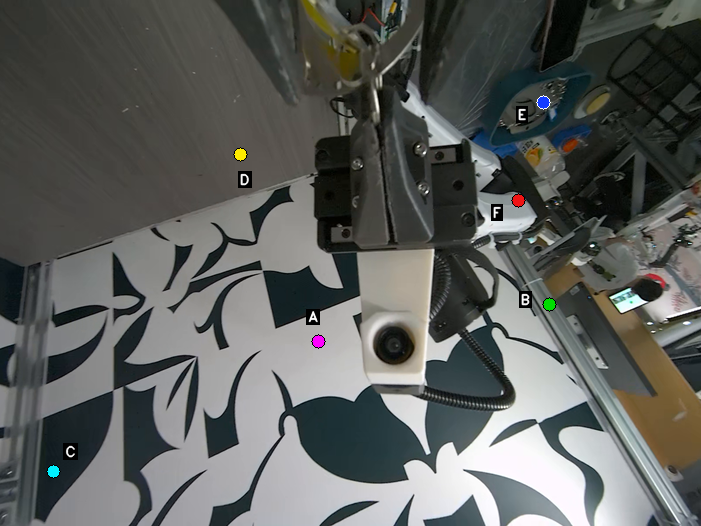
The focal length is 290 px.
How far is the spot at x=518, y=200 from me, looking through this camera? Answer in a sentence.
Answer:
The camera's distance to the spot at x=518, y=200 comes out to 43.9 centimeters.
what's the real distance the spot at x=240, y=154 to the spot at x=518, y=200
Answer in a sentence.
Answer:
The straight-line distance between the spot at x=240, y=154 and the spot at x=518, y=200 is 51.5 centimeters.
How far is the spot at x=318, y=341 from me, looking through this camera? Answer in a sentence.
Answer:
Looking through the camera, the spot at x=318, y=341 is about 62.5 centimeters away.
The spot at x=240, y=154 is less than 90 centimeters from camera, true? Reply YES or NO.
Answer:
YES
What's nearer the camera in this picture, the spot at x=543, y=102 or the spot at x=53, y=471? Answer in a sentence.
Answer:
Comparing how far the spot at x=543, y=102 and the spot at x=53, y=471 are from the camera, the nearer is the spot at x=53, y=471.
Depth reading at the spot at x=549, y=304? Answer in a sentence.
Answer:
The z-distance from the camera to the spot at x=549, y=304 is 61.2 centimeters.
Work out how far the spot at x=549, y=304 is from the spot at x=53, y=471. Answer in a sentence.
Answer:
The spot at x=549, y=304 and the spot at x=53, y=471 are 99.5 centimeters apart.
